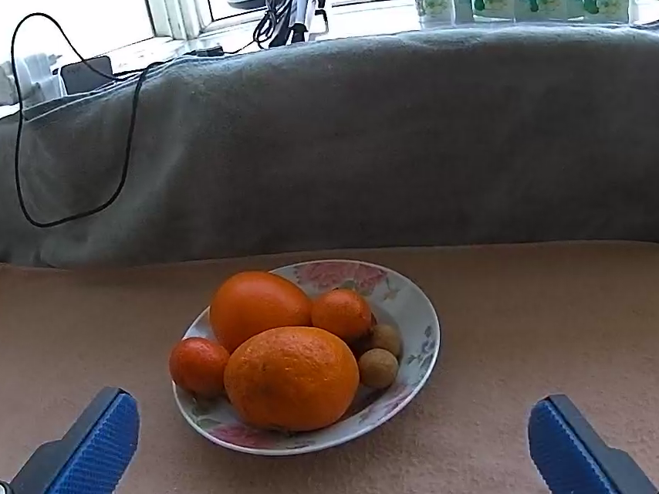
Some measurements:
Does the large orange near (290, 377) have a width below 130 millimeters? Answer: yes
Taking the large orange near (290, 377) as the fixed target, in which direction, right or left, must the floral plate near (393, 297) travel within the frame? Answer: left
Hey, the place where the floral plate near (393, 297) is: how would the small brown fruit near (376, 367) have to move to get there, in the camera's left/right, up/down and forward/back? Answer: right 19 millimeters; up 35 millimeters; forward 67 millimeters
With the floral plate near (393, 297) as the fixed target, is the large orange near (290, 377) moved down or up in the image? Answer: up
